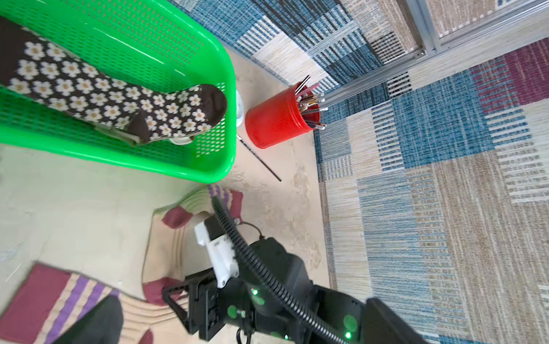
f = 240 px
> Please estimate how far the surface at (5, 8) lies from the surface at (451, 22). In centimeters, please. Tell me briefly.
About 90 centimeters.
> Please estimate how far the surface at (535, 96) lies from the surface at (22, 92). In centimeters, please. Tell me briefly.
About 95 centimeters.
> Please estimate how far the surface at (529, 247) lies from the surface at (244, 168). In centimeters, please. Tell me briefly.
About 63 centimeters.
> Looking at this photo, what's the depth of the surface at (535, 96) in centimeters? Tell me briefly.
It's 61 centimeters away.
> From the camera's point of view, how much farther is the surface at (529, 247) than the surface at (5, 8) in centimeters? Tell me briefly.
by 31 centimeters
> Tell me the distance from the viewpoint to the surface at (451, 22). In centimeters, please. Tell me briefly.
Maybe 67 centimeters.
